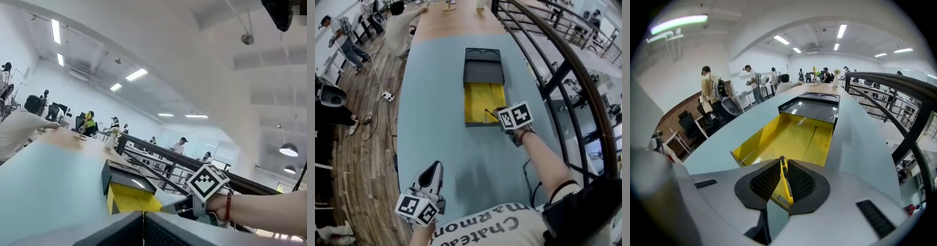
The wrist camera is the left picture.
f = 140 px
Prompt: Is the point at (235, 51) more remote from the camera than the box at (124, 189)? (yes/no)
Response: yes

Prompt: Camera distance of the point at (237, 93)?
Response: 3.71 m

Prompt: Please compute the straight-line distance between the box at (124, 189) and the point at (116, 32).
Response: 2.09 m

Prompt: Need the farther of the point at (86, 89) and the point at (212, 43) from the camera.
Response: the point at (86, 89)

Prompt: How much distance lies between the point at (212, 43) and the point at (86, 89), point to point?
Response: 4.96 m

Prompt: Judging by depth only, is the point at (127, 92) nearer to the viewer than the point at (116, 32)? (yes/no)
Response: no

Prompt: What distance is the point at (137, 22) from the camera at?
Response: 1.96 m

